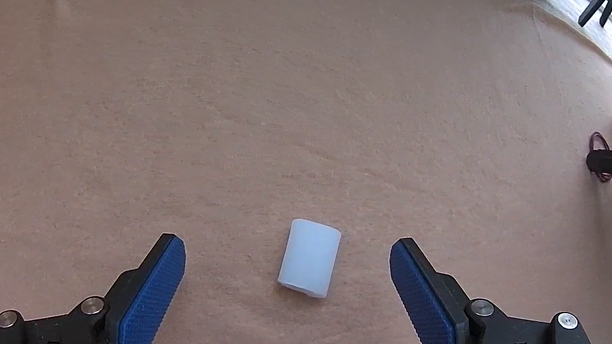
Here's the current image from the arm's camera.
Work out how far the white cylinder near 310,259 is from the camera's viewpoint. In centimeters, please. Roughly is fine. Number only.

13

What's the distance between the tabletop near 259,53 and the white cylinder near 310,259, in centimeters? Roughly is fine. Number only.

11

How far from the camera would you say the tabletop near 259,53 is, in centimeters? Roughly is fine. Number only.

18

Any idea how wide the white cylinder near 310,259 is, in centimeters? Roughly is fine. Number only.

2

